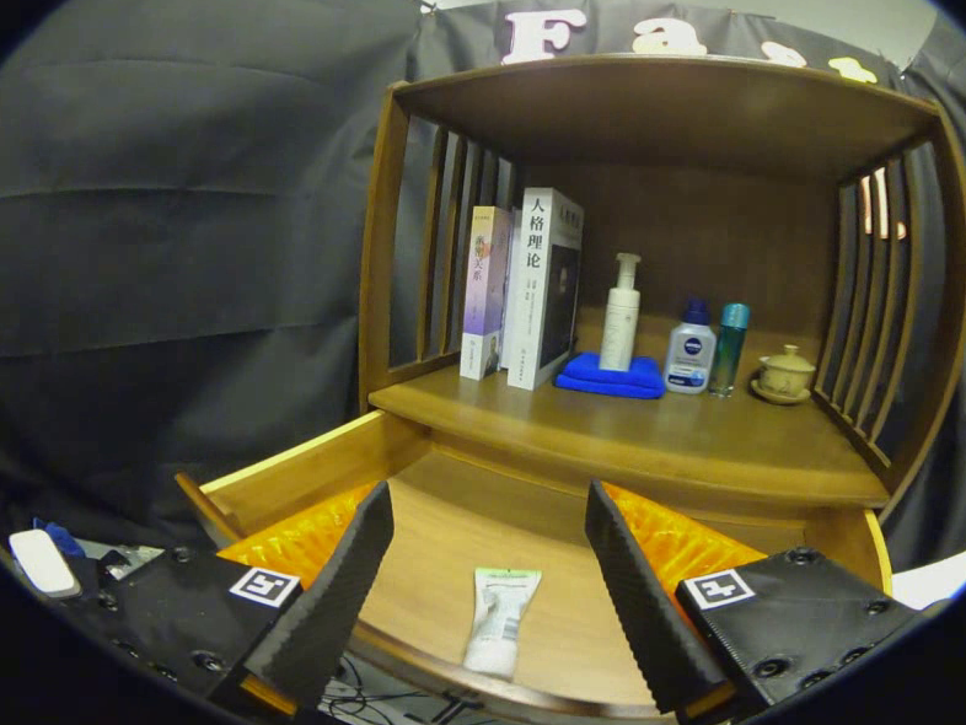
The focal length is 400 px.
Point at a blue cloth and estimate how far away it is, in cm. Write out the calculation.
Position in the image: (636, 382)
Opposite edges: (562, 371), (662, 379)
Size in the image = sqrt((662 - 562)**2 + (379 - 371)**2) = 100 px
True size ~ 12.3 cm
Depth = focal length * true size / size in the image = 400 * 12.3 / 100 = 49.2 cm
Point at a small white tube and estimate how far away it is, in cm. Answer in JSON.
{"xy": [505, 585], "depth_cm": 26.4}
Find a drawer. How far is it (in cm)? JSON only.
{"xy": [483, 511], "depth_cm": 36.6}
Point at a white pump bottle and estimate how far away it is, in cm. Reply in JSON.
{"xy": [620, 327], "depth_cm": 50.9}
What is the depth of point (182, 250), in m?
0.60
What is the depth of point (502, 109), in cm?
40.2
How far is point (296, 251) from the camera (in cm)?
81.9
